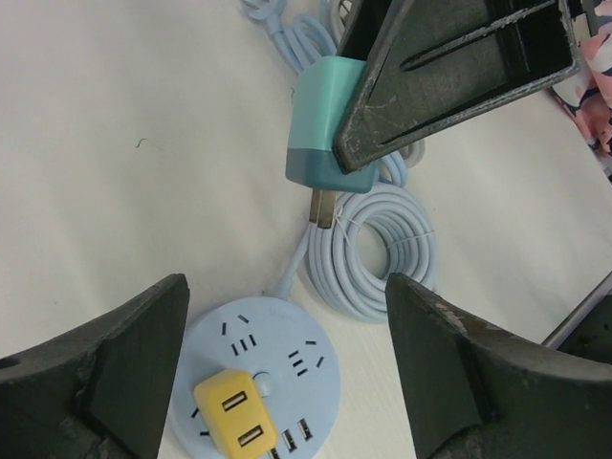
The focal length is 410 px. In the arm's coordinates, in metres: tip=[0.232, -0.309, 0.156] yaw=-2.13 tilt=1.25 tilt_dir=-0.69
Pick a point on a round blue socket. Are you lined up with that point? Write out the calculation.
Round blue socket: at (259, 337)
Where the gripper would land, going straight down: (216, 321)
Error right in the picture ~ 0.027 m
Error up in the picture ~ -0.008 m
Picture right, in the arm's axes = (cos(yaw), sin(yaw)) = (cos(-2.13), sin(-2.13)) = (-0.531, -0.848)
Picture up, in the arm's axes = (-sin(yaw), cos(yaw)) = (0.848, -0.531)
Move = error right * picture right + error up * picture up = 0.027 * (-0.531, -0.848) + (-0.008) * (0.848, -0.531) = (-0.021, -0.019) m
New position = tip + move = (0.232, -0.309) + (-0.021, -0.019) = (0.211, -0.328) m
Length of the move = sqrt((-0.021)**2 + (-0.019)**2) = 0.028 m
Lined up (within 0.02 m)? 0.028 >= 0.02, so no
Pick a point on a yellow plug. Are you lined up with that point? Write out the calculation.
Yellow plug: at (230, 405)
Where the gripper would land, going straight down: (216, 321)
Error right in the picture ~ 0.000 m
Error up in the picture ~ -0.045 m
Picture right, in the arm's axes = (cos(yaw), sin(yaw)) = (cos(-2.13), sin(-2.13)) = (-0.531, -0.848)
Picture up, in the arm's axes = (-sin(yaw), cos(yaw)) = (0.848, -0.531)
Move = error right * picture right + error up * picture up = 0.000 * (-0.531, -0.848) + (-0.045) * (0.848, -0.531) = (-0.038, 0.024) m
New position = tip + move = (0.232, -0.309) + (-0.038, 0.024) = (0.194, -0.285) m
Length of the move = sqrt((-0.038)**2 + 0.024**2) = 0.045 m
Lined up (within 0.02 m)? 0.045 >= 0.02, so no
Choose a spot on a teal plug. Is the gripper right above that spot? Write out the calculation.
Teal plug: at (329, 78)
Where the gripper would land, going straight down: (216, 321)
Error right in the picture ~ 0.000 m
Error up in the picture ~ 0.062 m
Picture right, in the arm's axes = (cos(yaw), sin(yaw)) = (cos(-2.13), sin(-2.13)) = (-0.531, -0.848)
Picture up, in the arm's axes = (-sin(yaw), cos(yaw)) = (0.848, -0.531)
Move = error right * picture right + error up * picture up = 0.000 * (-0.531, -0.848) + 0.062 * (0.848, -0.531) = (0.053, -0.033) m
New position = tip + move = (0.232, -0.309) + (0.053, -0.033) = (0.285, -0.342) m
Length of the move = sqrt(0.053**2 + (-0.033)**2) = 0.062 m
Lined up (within 0.02 m)? 0.062 >= 0.02, so no
